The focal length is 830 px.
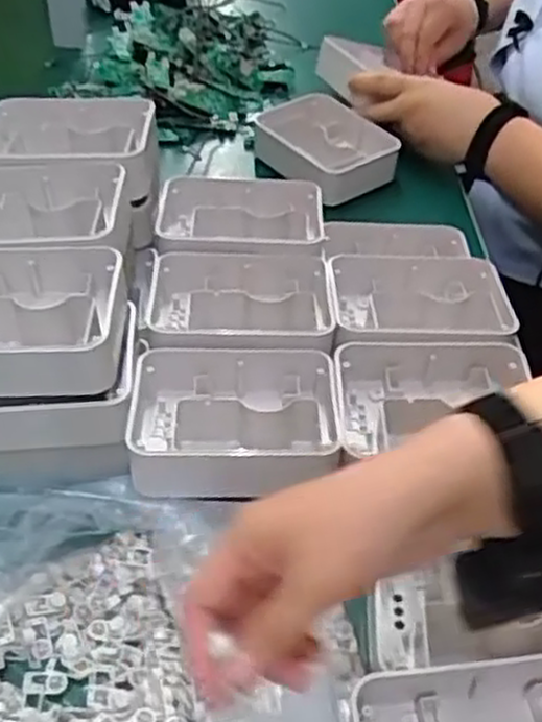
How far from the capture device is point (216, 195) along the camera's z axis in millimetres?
693

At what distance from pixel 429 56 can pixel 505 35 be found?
0.286ft

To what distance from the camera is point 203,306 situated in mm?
579

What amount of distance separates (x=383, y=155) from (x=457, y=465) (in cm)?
52.8

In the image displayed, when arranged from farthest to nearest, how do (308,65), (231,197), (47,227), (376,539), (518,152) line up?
1. (308,65)
2. (518,152)
3. (231,197)
4. (47,227)
5. (376,539)

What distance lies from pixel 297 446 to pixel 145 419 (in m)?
0.103

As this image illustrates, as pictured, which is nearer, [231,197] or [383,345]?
[383,345]

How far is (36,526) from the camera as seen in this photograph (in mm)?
500

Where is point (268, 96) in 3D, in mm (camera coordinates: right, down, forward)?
(-2, -294, 933)

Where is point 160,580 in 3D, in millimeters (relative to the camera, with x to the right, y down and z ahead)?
(-64, 128, 485)

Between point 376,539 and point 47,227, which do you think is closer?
point 376,539

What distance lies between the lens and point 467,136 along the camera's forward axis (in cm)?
80.4

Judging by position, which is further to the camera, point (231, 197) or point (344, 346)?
point (231, 197)

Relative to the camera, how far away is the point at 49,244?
1.751 ft

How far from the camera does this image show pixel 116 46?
93.4cm

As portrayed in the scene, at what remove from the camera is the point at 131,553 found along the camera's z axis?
0.503 m

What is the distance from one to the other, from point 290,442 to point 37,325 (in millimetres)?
173

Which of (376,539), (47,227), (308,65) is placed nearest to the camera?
(376,539)

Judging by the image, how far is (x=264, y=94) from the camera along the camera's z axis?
0.926 metres

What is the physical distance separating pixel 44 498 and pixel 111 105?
1.047ft

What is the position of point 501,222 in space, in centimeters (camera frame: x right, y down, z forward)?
(25.1, -15.0, 90.5)

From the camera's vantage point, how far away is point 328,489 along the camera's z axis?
33.3 centimetres

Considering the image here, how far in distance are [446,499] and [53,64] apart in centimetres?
80.3
